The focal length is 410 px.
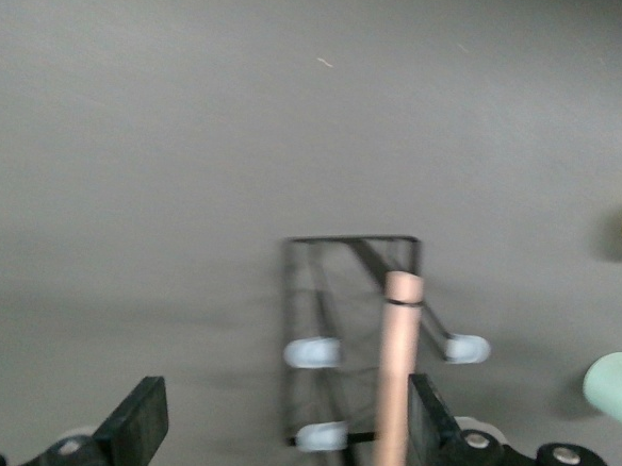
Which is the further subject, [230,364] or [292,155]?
[230,364]

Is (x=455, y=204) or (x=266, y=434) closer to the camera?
(x=455, y=204)

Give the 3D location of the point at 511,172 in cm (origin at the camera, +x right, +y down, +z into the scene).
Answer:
(20.3, -6.1, 41.7)

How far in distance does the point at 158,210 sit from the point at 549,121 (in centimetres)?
39.3

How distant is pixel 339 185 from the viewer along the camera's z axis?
1.324ft

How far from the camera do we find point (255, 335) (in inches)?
16.66

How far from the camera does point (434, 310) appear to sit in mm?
435

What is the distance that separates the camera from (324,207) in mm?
406

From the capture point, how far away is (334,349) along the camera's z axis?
28.2 cm

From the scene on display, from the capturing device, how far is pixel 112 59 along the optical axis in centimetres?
36.5

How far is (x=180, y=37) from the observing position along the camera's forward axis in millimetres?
367

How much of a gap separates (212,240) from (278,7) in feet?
0.722

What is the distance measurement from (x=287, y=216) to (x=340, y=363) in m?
0.168

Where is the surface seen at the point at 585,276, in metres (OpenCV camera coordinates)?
(0.300, 0.047, 0.444)

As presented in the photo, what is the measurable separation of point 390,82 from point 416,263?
179mm

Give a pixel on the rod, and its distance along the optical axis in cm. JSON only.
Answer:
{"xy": [398, 370], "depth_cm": 24.0}

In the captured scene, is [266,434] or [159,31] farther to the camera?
[266,434]

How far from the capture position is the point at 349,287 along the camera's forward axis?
1.386ft
